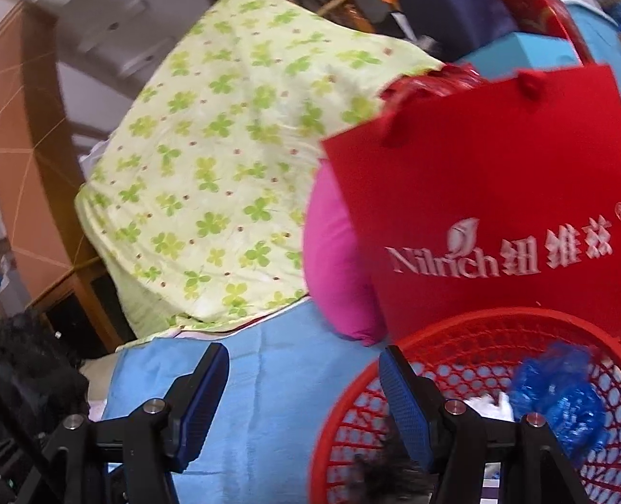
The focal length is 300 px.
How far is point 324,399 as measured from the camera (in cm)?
39.8

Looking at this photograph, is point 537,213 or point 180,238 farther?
point 180,238

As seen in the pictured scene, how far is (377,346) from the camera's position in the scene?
47.5 centimetres

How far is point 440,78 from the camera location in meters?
0.39

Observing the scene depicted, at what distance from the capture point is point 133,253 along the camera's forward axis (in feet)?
3.34

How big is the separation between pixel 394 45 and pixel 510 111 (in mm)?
548

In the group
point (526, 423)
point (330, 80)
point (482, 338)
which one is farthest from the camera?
point (330, 80)

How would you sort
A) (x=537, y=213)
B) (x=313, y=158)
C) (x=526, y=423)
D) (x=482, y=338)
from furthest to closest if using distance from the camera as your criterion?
(x=313, y=158), (x=482, y=338), (x=537, y=213), (x=526, y=423)

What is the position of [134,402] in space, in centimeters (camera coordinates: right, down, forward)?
(-46.2, 39.1, 60.1)

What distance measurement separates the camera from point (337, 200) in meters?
0.53

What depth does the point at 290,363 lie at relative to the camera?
53.6 cm

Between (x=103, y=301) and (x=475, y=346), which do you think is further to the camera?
(x=103, y=301)

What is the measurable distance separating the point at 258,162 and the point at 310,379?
2.727 ft

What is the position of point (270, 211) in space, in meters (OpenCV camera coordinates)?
(-0.144, -0.148, 1.069)

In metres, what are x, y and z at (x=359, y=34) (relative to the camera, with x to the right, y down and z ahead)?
(0.142, -0.608, 0.651)

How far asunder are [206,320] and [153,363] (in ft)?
0.85

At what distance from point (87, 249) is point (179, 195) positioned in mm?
505

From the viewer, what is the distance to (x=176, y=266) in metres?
1.03

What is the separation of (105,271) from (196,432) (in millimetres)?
1342

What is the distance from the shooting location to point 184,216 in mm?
1069

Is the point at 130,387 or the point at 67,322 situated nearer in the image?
the point at 130,387

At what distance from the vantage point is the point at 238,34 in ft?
2.94

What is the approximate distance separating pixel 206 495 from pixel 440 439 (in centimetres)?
38.1
